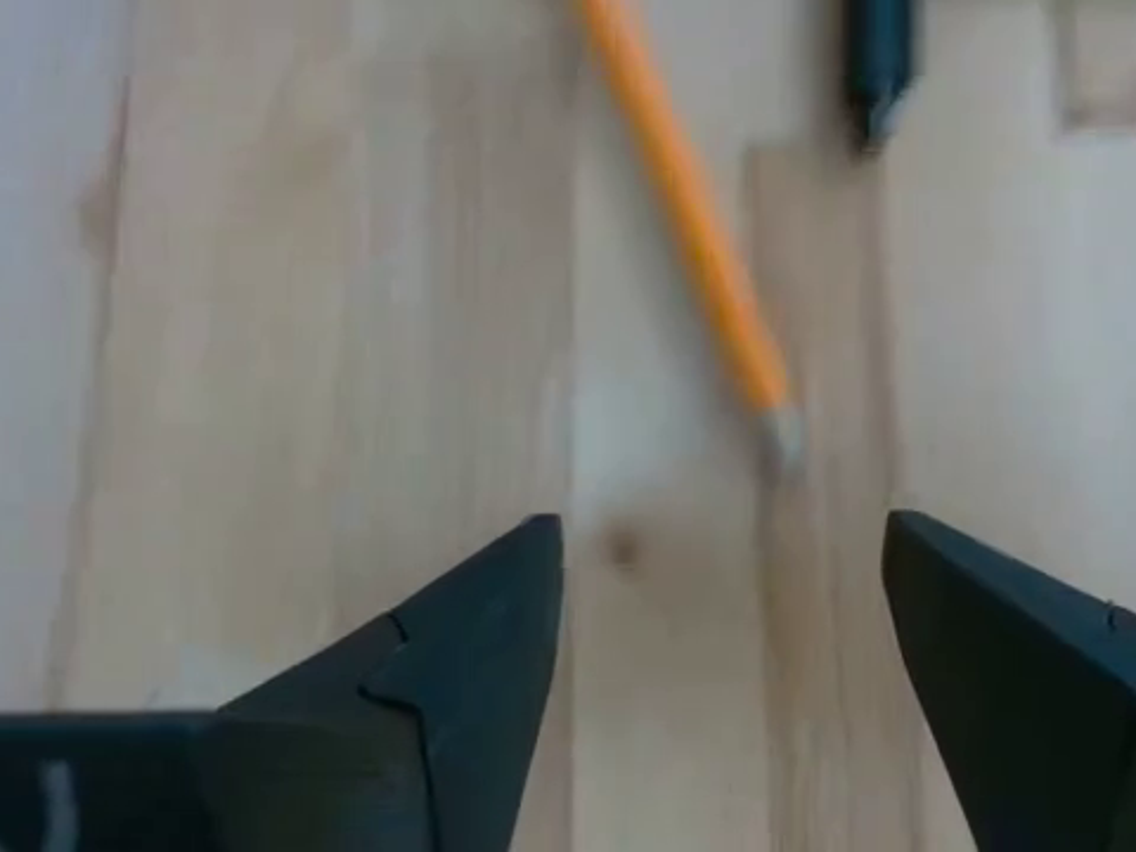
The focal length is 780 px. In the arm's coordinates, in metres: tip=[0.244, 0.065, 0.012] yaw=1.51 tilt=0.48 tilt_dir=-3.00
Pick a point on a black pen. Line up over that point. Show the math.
Black pen: at (879, 39)
Going straight down, the gripper lands at: (744, 548)
Gap right in the image: about 0.024 m
Gap up in the image: about 0.088 m
Image right, in the arm's axes = (cos(yaw), sin(yaw)) = (cos(1.51), sin(1.51)) = (0.061, 0.998)
Image up, in the arm's axes = (-sin(yaw), cos(yaw)) = (-0.998, 0.061)
Move = gap right * image right + gap up * image up = 0.024 * (0.061, 0.998) + 0.088 * (-0.998, 0.061) = (-0.086, 0.029) m
New position = tip + move = (0.244, 0.065) + (-0.086, 0.029) = (0.158, 0.094) m
Distance to move = sqrt((-0.086)^2 + 0.029^2) = 0.091 m
Lined up already (within 0.02 m)? 0.091 >= 0.02, so no
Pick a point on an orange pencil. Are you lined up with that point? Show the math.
Orange pencil: at (723, 280)
Going straight down, the gripper lands at: (744, 548)
Gap right in the image: about -0.004 m
Gap up in the image: about 0.046 m
Image right, in the arm's axes = (cos(yaw), sin(yaw)) = (cos(1.51), sin(1.51)) = (0.061, 0.998)
Image up, in the arm's axes = (-sin(yaw), cos(yaw)) = (-0.998, 0.061)
Move = gap right * image right + gap up * image up = -0.004 * (0.061, 0.998) + 0.046 * (-0.998, 0.061) = (-0.046, -0.001) m
New position = tip + move = (0.244, 0.065) + (-0.046, -0.001) = (0.198, 0.064) m
Distance to move = sqrt((-0.046)^2 + (-0.001)^2) = 0.046 m
Lined up (within 0.02 m)? 0.046 >= 0.02, so no
